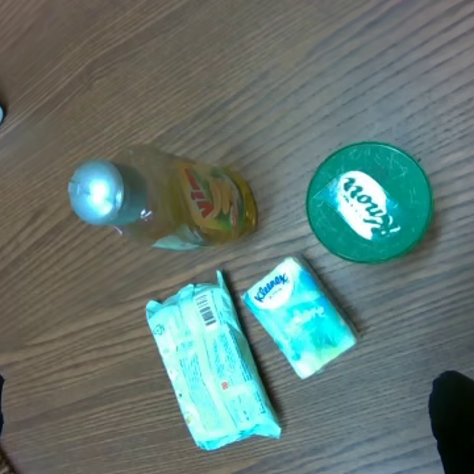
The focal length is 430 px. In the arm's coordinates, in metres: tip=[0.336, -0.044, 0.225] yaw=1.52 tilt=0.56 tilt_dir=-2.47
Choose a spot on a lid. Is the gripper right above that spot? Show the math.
Lid: at (369, 192)
Spot straight below the gripper: (352, 279)
Error right in the image ≈ 0.017 m
Error up in the image ≈ 0.055 m
Image right, in the arm's axes = (cos(yaw), sin(yaw)) = (cos(1.52), sin(1.52)) = (0.051, 0.999)
Image up, in the arm's axes = (-sin(yaw), cos(yaw)) = (-0.999, 0.051)
Move = error right · image right + error up · image up = 0.017 · (0.051, 0.999) + 0.055 · (-0.999, 0.051) = (-0.054, 0.020) m
Goal = tip + move = (0.336, -0.044) + (-0.054, 0.020) = (0.282, -0.024) m
Distance to move = √((-0.054)² + 0.020²) = 0.058 m
Lined up (within 0.02 m)? 0.058 ≥ 0.02, so no
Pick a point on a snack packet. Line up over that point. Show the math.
Snack packet: at (194, 323)
Spot straight below the gripper: (352, 279)
Error right in the image ≈ -0.117 m
Error up in the image ≈ -0.039 m
Image right, in the arm's axes = (cos(yaw), sin(yaw)) = (cos(1.52), sin(1.52)) = (0.051, 0.999)
Image up, in the arm's axes = (-sin(yaw), cos(yaw)) = (-0.999, 0.051)
Move = error right · image right + error up · image up = -0.117 · (0.051, 0.999) + (-0.039) · (-0.999, 0.051) = (0.033, -0.119) m
Goal = tip + move = (0.336, -0.044) + (0.033, -0.119) = (0.369, -0.163) m
Distance to move = √(0.033² + (-0.119)²) = 0.123 m
Lined up before the move (within 0.02 m)? 0.123 ≥ 0.02, so no
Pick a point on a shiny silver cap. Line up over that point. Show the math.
Shiny silver cap: at (105, 184)
Spot straight below the gripper: (352, 279)
Error right in the image ≈ -0.091 m
Error up in the image ≈ 0.055 m
Image right, in the arm's axes = (cos(yaw), sin(yaw)) = (cos(1.52), sin(1.52)) = (0.051, 0.999)
Image up, in the arm's axes = (-sin(yaw), cos(yaw)) = (-0.999, 0.051)
Move = error right · image right + error up · image up = -0.091 · (0.051, 0.999) + 0.055 · (-0.999, 0.051) = (-0.060, -0.088) m
Goal = tip + move = (0.336, -0.044) + (-0.060, -0.088) = (0.276, -0.132) m
Distance to move = √((-0.060)² + (-0.088)²) = 0.107 m
Lined up before the move (within 0.02 m)? 0.107 ≥ 0.02, so no
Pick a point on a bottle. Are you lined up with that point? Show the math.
Bottle: at (175, 203)
Spot straight below the gripper: (352, 279)
Error right in the image ≈ -0.080 m
Error up in the image ≈ 0.049 m
Image right, in the arm's axes = (cos(yaw), sin(yaw)) = (cos(1.52), sin(1.52)) = (0.051, 0.999)
Image up, in the arm's axes = (-sin(yaw), cos(yaw)) = (-0.999, 0.051)
Move = error right · image right + error up · image up = -0.080 · (0.051, 0.999) + 0.049 · (-0.999, 0.051) = (-0.053, -0.077) m
Goal = tip + move = (0.336, -0.044) + (-0.053, -0.077) = (0.283, -0.121) m
Distance to move = √((-0.053)² + (-0.077)²) = 0.093 m
Lined up (within 0.02 m)? 0.093 ≥ 0.02, so no
